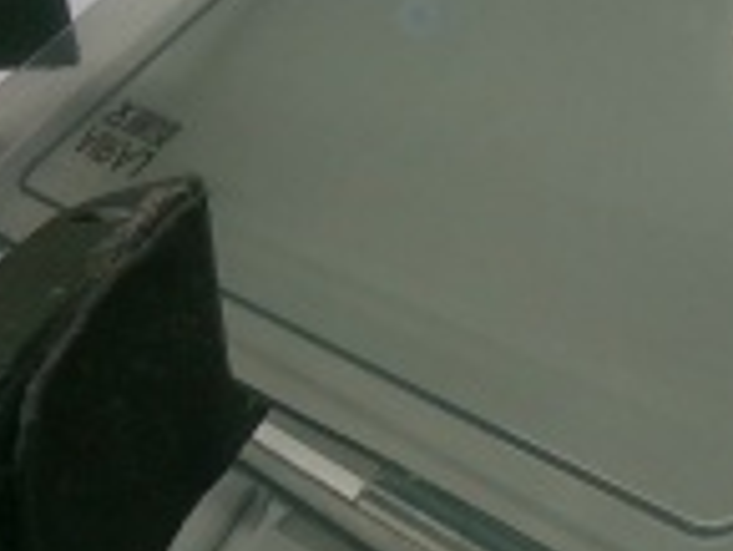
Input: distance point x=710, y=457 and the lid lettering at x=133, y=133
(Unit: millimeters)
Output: 167
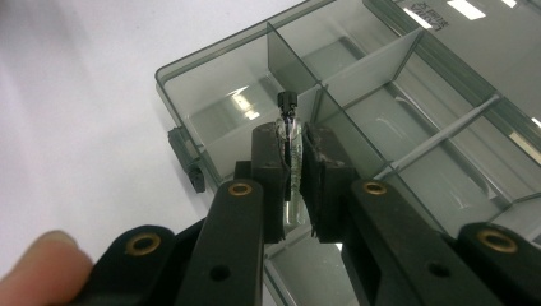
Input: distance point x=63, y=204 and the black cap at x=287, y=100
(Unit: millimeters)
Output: 138
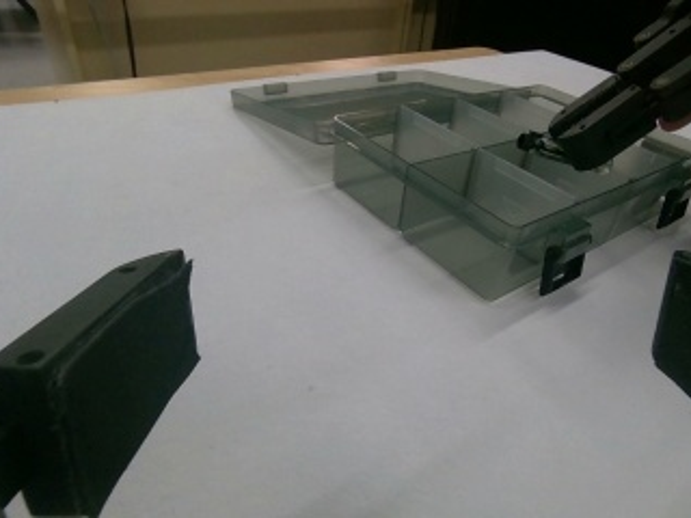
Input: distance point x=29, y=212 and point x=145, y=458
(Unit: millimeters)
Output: 159
